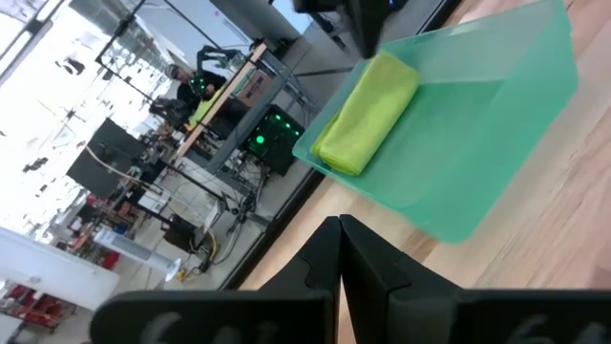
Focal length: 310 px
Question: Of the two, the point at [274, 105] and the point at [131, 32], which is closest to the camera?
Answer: the point at [274, 105]

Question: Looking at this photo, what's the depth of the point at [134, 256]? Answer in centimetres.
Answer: 332 centimetres

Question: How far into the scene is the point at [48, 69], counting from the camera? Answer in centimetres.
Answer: 320 centimetres

